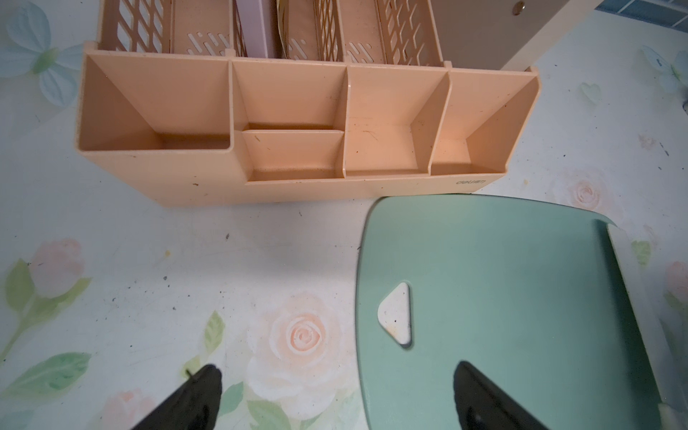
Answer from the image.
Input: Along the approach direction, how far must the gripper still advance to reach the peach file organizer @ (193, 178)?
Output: about 10.6 cm
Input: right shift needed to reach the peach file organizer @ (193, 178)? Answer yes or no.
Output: no
